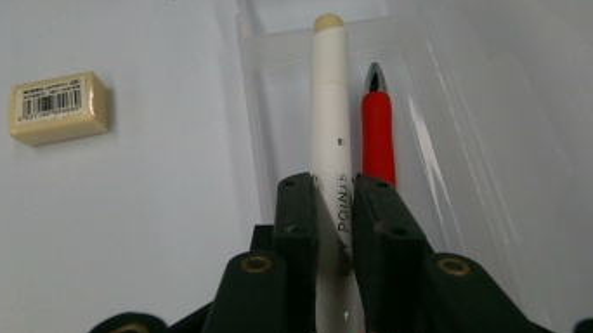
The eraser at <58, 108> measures 0.025 m across.
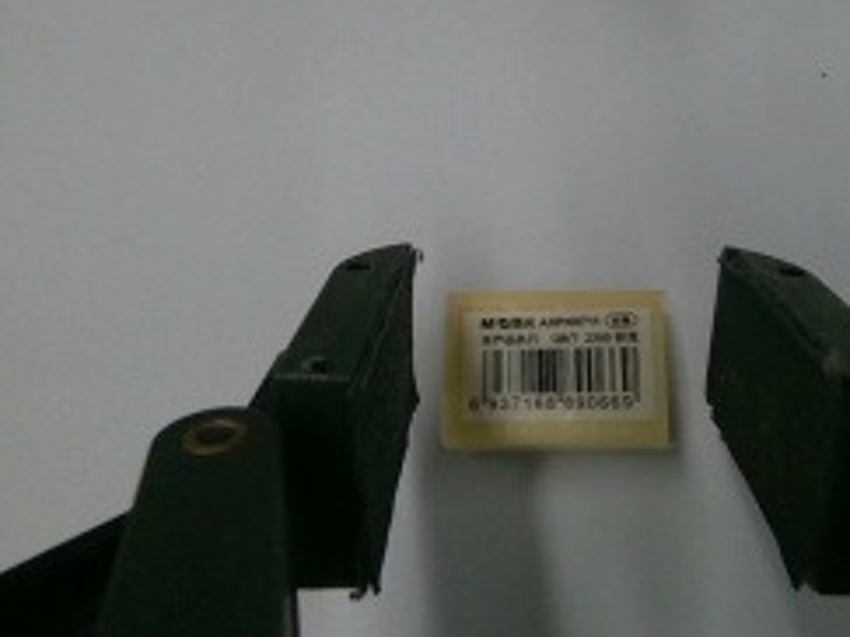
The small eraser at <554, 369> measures 0.022 m across.
